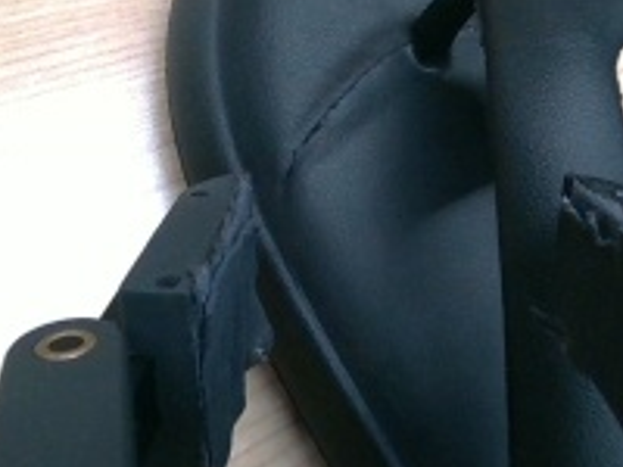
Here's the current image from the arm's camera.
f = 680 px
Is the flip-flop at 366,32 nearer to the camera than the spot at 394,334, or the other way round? The spot at 394,334, it seems.
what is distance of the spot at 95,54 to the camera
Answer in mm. The camera is 160 mm from the spot at 95,54.
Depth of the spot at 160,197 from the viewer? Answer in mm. Somewhere near 155 mm.
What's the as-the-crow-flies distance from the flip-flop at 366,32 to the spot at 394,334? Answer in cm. 7.6 cm or so.
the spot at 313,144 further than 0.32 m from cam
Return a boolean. False
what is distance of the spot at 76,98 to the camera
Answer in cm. I'd estimate 15.5 cm.
